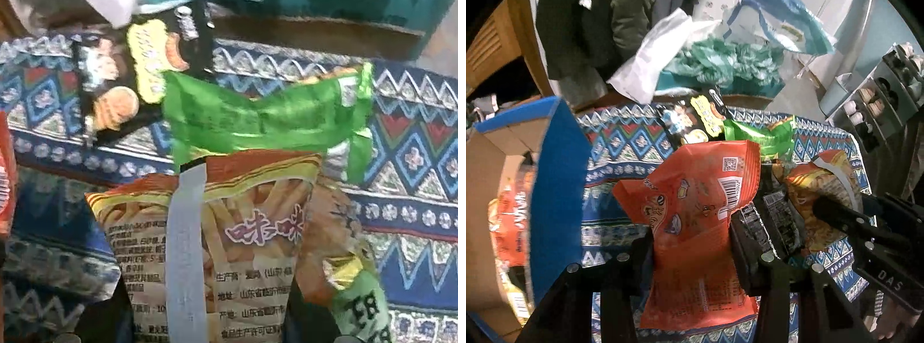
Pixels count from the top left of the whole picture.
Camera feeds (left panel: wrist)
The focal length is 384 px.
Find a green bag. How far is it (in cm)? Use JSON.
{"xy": [267, 117], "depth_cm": 20.7}
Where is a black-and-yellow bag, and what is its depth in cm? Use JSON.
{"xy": [137, 74], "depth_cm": 25.6}
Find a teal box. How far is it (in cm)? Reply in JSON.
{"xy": [347, 8], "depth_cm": 35.7}
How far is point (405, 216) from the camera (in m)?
0.24
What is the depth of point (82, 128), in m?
0.28
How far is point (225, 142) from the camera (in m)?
0.21
